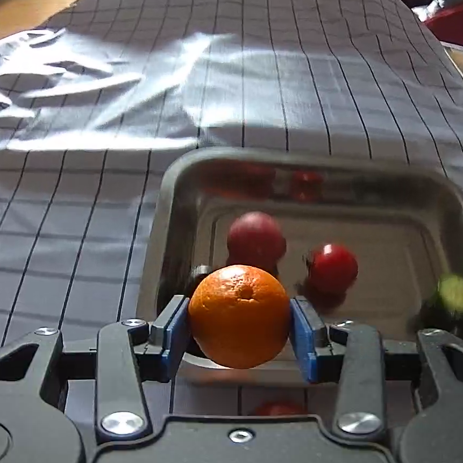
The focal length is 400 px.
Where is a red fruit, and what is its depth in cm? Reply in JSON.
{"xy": [333, 267], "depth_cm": 26.2}
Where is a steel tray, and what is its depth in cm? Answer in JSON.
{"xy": [410, 228], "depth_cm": 31.8}
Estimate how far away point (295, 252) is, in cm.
29.9
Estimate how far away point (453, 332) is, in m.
0.243
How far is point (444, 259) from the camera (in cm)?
29.8
